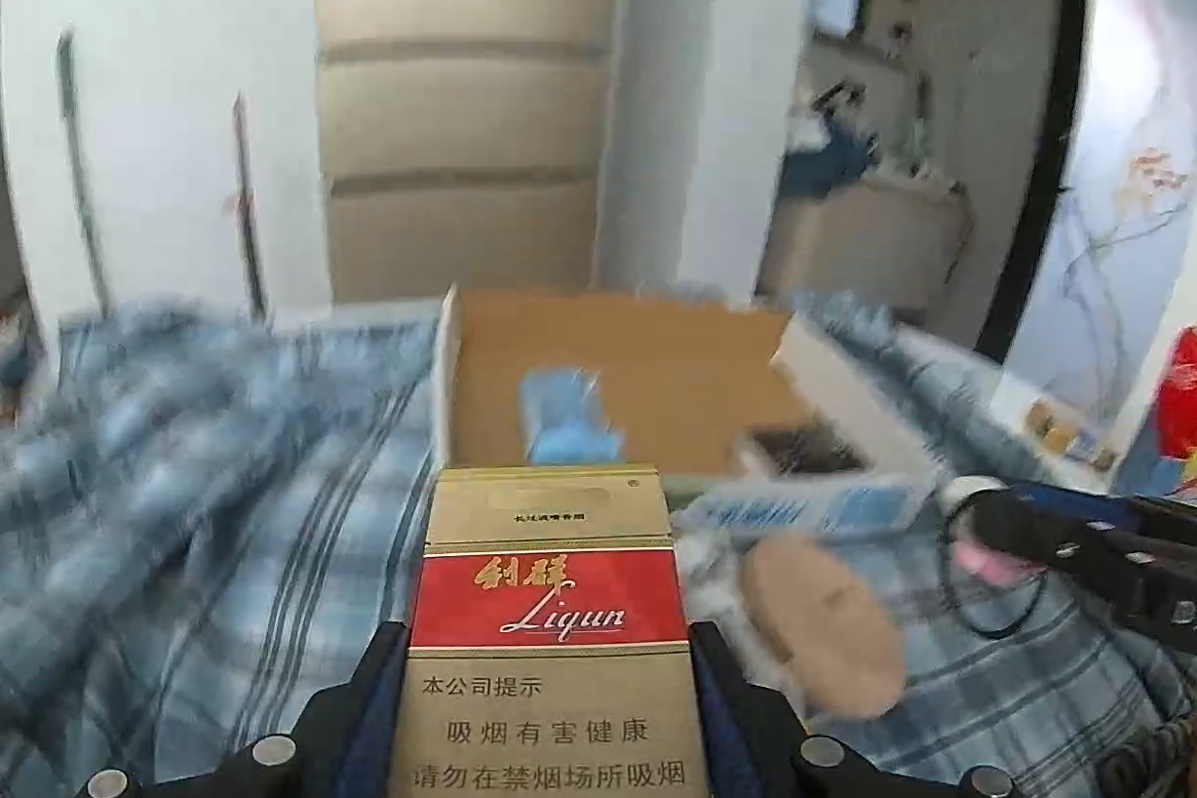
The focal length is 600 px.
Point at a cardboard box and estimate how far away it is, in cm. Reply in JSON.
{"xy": [550, 676], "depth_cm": 10.6}
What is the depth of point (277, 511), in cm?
25.4
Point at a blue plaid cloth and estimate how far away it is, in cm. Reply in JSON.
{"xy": [187, 549], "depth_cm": 21.3}
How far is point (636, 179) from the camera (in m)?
1.424
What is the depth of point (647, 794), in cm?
8.9
